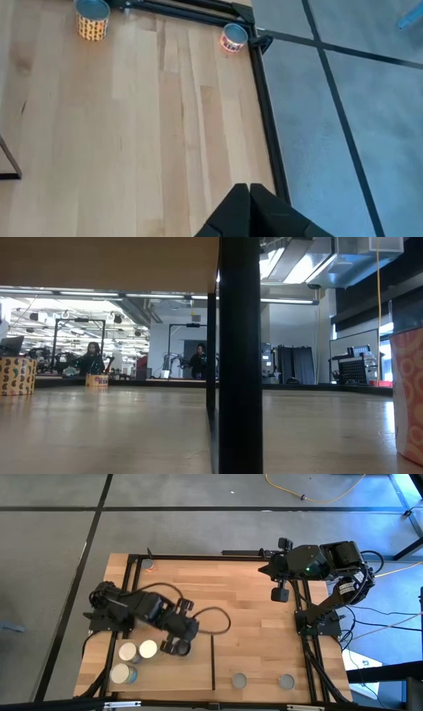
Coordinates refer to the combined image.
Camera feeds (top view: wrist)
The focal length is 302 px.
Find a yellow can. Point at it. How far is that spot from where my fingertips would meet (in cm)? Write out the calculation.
Where the fingertips would meet: pixel (244, 195), depth ≈ 10.9 cm
Yellow can: pixel (92, 18), depth ≈ 58.0 cm
Ahead = object depth − fingertip depth = 58.0 − 10.9 = 47.1 cm
Right of the fingertips ≈ -24.9 cm
Down from the fingertips ≈ -26.1 cm
Total distance = √(ahead² + right² + down²) = √(47.1² + (-24.9)² + (-26.1)²) = 59.3 cm
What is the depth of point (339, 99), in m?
2.200
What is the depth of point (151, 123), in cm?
59.9
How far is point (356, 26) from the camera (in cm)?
271.1
